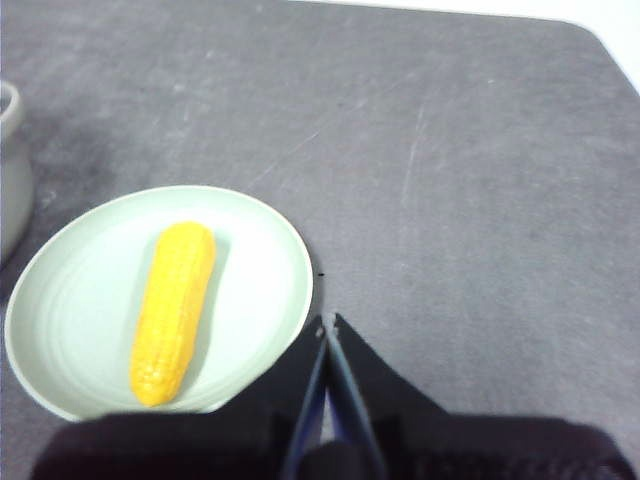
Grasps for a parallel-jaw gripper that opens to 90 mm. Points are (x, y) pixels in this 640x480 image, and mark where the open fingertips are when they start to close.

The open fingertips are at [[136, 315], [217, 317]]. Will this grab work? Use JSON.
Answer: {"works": true}

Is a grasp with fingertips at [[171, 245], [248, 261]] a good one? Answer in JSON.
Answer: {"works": false, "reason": "off_balance"}

